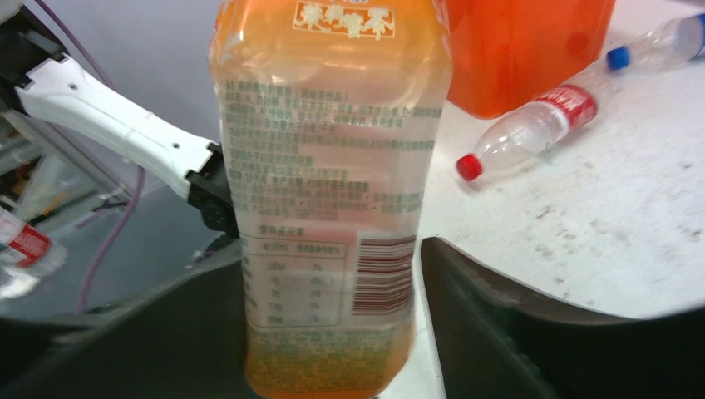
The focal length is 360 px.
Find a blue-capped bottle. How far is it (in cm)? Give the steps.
Position in the image: (672, 45)
Endpoints: (653, 30), (666, 69)
Size in the image = sqrt((666 - 653)^2 + (69 - 30)^2) = 41 px
Actual size: about 5.8 cm
Distance from the camera = focal length * actual size / size in the image = 360 * 5.8 / 41 = 50.9 cm
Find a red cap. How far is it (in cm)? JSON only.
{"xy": [468, 165], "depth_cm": 45.0}
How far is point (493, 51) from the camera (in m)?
0.462
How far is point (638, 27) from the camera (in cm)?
57.9
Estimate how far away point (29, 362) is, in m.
0.043
